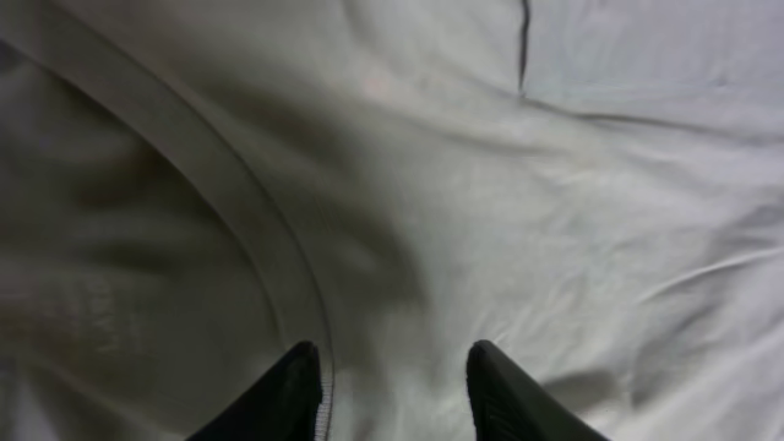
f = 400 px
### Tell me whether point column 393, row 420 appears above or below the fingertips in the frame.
below

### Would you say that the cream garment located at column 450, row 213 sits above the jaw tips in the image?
yes

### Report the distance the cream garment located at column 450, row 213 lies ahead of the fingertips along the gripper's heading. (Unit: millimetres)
roughly 48 millimetres

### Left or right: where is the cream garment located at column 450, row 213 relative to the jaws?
right

